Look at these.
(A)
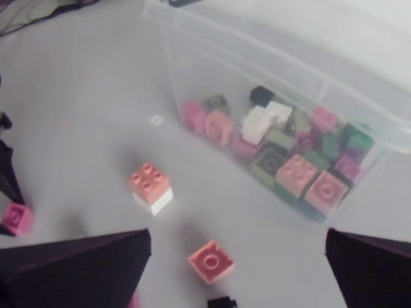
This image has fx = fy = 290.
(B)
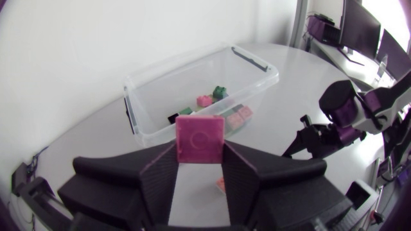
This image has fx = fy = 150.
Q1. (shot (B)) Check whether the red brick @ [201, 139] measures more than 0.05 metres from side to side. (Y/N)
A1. N.

